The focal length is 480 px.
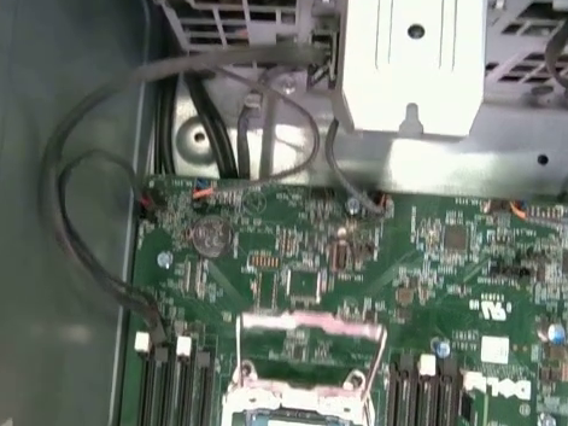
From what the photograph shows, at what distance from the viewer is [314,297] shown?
0.24 m

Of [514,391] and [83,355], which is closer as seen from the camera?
[83,355]

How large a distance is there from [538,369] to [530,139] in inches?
4.66

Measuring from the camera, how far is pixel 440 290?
24.4cm

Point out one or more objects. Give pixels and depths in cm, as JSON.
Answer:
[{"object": "metal drive cage", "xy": [404, 38], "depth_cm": 17.0}]

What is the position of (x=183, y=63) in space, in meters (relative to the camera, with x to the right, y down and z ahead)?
(-0.035, -0.052, 0.166)

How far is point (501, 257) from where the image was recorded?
0.25m

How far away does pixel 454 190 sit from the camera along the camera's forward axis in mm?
262

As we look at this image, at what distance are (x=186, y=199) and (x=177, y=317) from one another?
0.201 feet

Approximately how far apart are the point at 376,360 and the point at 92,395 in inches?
5.39

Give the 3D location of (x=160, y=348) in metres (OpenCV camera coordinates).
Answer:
(-0.058, 0.064, 0.222)

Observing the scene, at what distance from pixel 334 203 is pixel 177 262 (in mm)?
86

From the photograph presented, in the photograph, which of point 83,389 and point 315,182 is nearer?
point 83,389

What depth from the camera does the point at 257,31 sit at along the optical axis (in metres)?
0.22

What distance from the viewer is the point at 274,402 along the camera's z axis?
23.3cm

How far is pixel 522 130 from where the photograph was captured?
265 millimetres

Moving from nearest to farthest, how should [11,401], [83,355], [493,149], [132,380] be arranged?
[11,401], [83,355], [132,380], [493,149]

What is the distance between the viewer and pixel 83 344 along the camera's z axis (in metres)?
0.20
